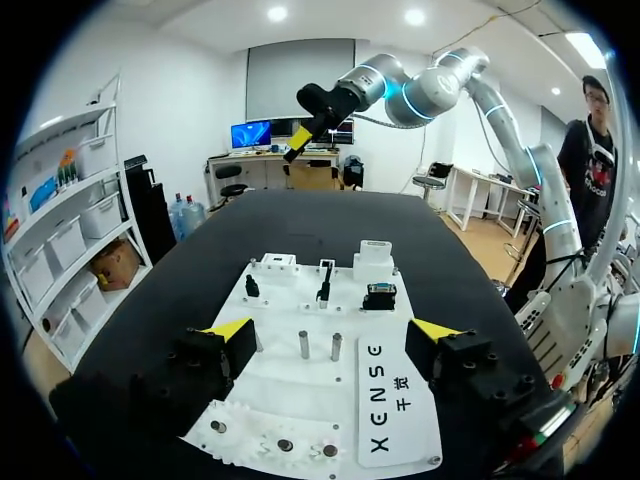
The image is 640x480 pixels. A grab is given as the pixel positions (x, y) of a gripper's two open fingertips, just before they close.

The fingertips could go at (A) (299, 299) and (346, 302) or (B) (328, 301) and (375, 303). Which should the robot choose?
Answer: A

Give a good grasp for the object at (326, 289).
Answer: [[316, 290], [338, 302]]

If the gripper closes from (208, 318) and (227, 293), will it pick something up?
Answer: No

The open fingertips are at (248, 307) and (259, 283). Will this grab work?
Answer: Yes

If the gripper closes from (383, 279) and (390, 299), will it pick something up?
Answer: No

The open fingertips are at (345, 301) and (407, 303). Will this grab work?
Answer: Yes

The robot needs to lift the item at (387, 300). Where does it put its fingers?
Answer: [[349, 305], [403, 303]]

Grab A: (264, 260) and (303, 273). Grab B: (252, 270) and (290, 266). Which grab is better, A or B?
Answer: A

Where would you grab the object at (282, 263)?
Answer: [[256, 270], [304, 269]]

